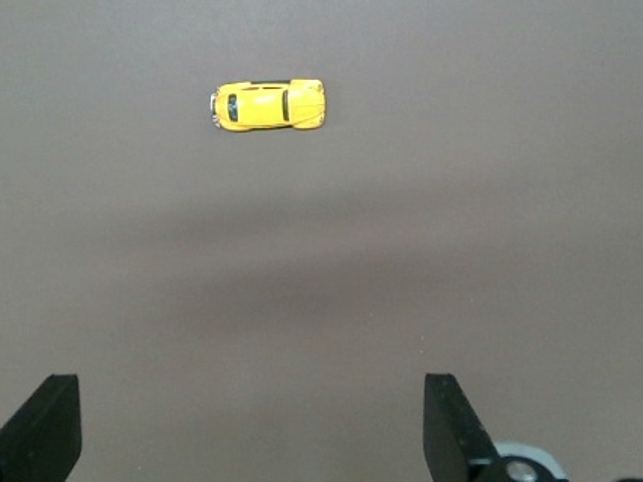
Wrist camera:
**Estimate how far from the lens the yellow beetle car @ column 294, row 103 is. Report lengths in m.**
about 0.557 m

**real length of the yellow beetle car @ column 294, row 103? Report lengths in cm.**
about 10.9 cm

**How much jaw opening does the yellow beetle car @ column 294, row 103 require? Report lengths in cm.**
about 4.5 cm

